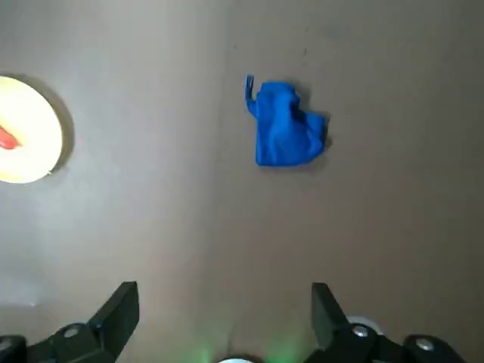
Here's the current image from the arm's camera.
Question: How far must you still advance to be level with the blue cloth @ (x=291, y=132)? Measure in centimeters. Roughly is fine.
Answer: Close to 36 centimeters.

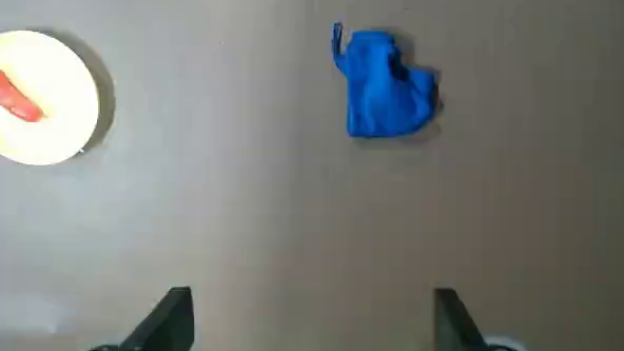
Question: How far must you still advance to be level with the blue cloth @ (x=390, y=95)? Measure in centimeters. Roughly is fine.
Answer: Close to 40 centimeters.

